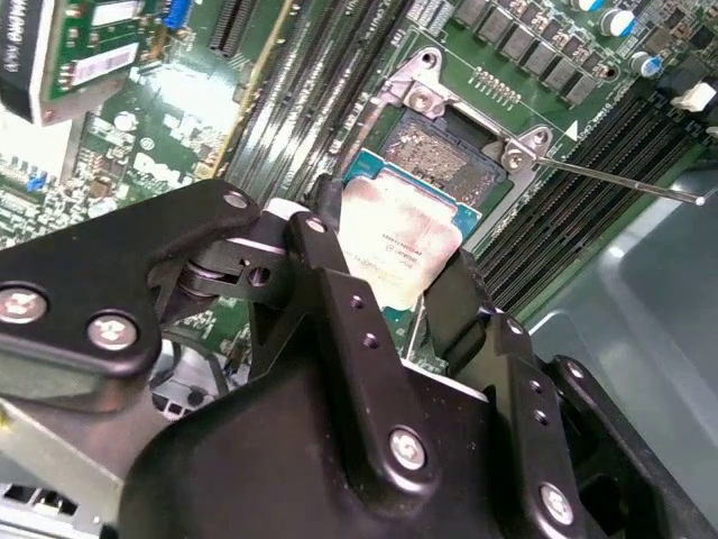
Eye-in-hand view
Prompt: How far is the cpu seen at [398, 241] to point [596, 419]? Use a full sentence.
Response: The cpu seen at [398, 241] and point [596, 419] sit about 77 millimeters from each other.

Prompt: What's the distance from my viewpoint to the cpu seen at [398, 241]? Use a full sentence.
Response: In this image, the depth of the cpu seen at [398, 241] is roughly 150 millimeters.

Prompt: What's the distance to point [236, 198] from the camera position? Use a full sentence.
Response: From the viewpoint of this photo, point [236, 198] is 109 millimeters away.

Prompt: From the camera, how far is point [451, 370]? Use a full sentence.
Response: From the lens, point [451, 370] is about 128 millimeters away.

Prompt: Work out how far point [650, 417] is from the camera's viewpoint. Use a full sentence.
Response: The distance from the camera to point [650, 417] is 158 millimeters.

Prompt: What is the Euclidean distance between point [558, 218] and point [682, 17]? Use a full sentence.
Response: The Euclidean distance from point [558, 218] to point [682, 17] measures 84 millimeters.

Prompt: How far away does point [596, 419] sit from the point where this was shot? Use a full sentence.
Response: The distance between the lens and point [596, 419] is 103 millimeters.

